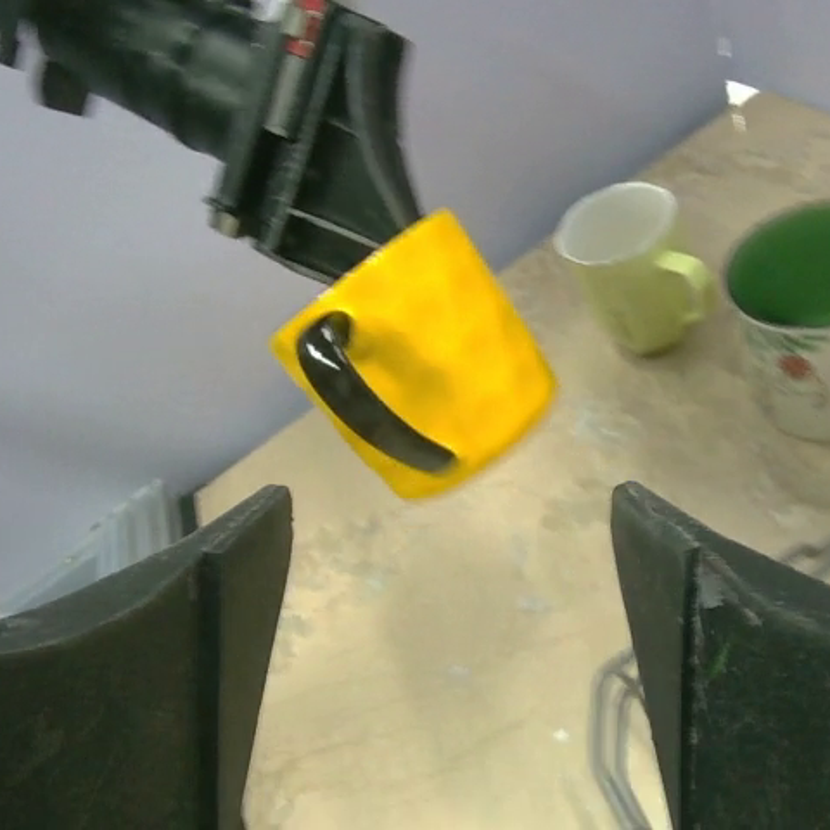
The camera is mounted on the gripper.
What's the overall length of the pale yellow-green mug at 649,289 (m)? around 0.124 metres
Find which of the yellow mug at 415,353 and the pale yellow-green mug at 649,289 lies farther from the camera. the pale yellow-green mug
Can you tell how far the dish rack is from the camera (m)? around 0.403 metres
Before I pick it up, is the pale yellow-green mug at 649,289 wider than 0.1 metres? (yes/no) no
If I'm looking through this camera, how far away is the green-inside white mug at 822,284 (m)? around 0.441 metres
